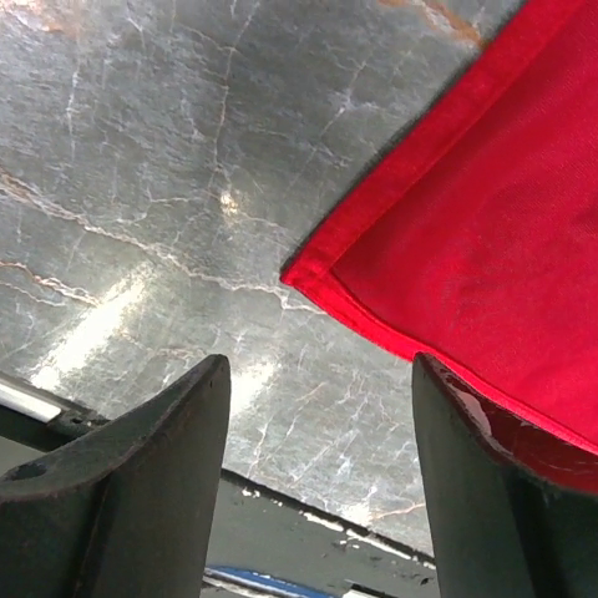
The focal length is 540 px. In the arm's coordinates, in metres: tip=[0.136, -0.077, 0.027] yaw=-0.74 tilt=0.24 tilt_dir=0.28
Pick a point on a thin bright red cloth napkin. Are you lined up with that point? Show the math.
Thin bright red cloth napkin: pixel (586, 242)
Where the gripper would land: (309, 315)
Offset right in the image: about 0.083 m
Offset up in the image: about 0.020 m
Image right, in the arm's axes = (cos(yaw), sin(yaw)) = (cos(-0.74), sin(-0.74)) = (0.738, -0.674)
Image up, in the arm's axes = (-sin(yaw), cos(yaw)) = (0.674, 0.738)
Move = offset right * image right + offset up * image up = 0.083 * (0.738, -0.674) + 0.020 * (0.674, 0.738) = (0.075, -0.041) m
Target = tip + move = (0.136, -0.077) + (0.075, -0.041) = (0.211, -0.118) m
Distance to move = sqrt(0.075^2 + (-0.041)^2) = 0.085 m
Lined up (within 0.02 m)? 0.085 >= 0.02, so no
